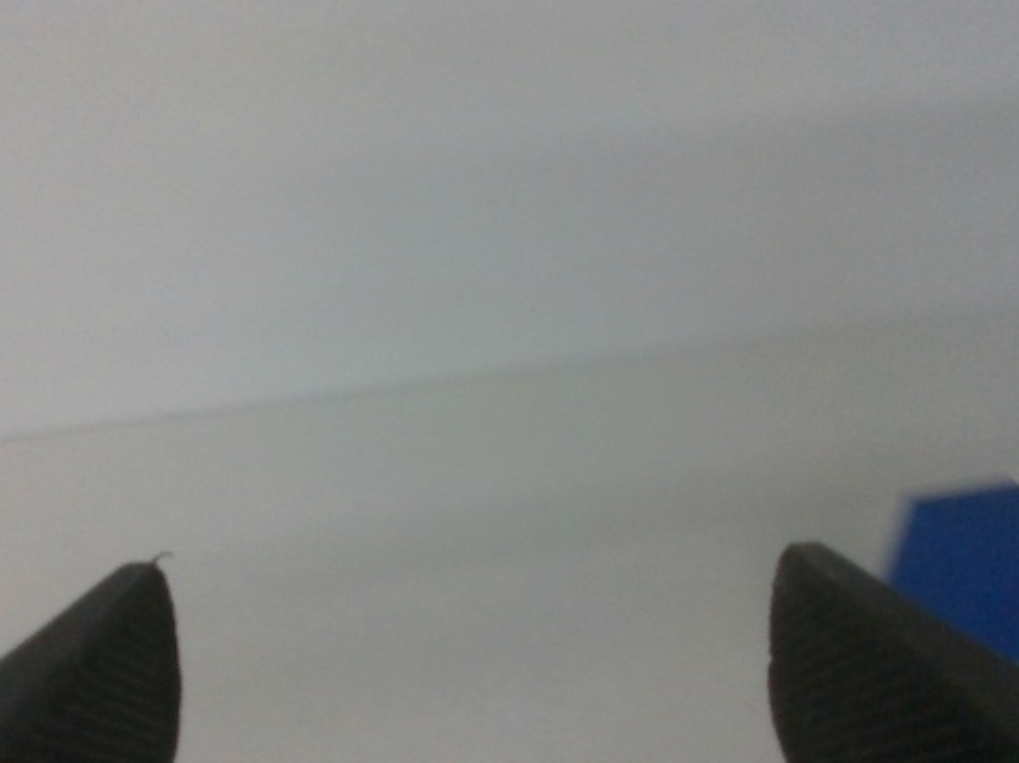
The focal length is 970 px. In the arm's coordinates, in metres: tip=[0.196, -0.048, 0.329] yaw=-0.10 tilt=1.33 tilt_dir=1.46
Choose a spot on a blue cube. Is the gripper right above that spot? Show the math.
Blue cube: at (989, 570)
Where the gripper would land: below the picture
Error right in the picture ≈ 0.200 m
Error up in the picture ≈ 0.170 m
Picture right, in the arm's axes = (cos(yaw), sin(yaw)) = (cos(-0.10), sin(-0.10)) = (0.995, -0.100)
Picture up, in the arm's axes = (-sin(yaw), cos(yaw)) = (0.100, 0.995)
Move = error right × picture right + error up × picture up = 0.200 × (0.995, -0.100) + 0.170 × (0.100, 0.995) = (0.216, 0.149) m
Target = tip + move = (0.196, -0.048) + (0.216, 0.149) = (0.412, 0.101) m
Length of the move = √(0.216² + 0.149²) = 0.262 m
Lined up (within 0.02 m)? 0.262 ≥ 0.02, so no
